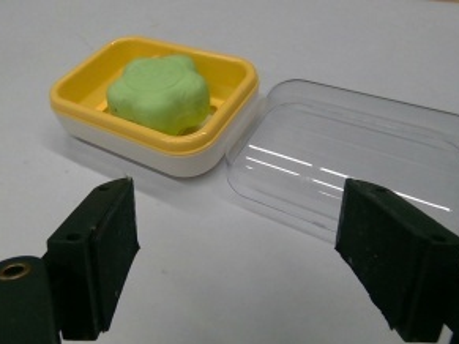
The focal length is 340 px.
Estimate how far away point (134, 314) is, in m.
0.17
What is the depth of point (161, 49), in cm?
26.0
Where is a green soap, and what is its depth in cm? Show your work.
Position in the image: (158, 97)
Opposite edges: (108, 95), (208, 95)
Size in the image = 208 − 108 = 100 px
Physical size ≈ 6.3 cm
Depth = focal length × physical size / size in the image = 340 × 6.3 / 100 = 21.4 cm
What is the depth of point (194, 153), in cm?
19.2
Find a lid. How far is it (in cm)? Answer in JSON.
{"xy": [332, 134], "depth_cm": 22.8}
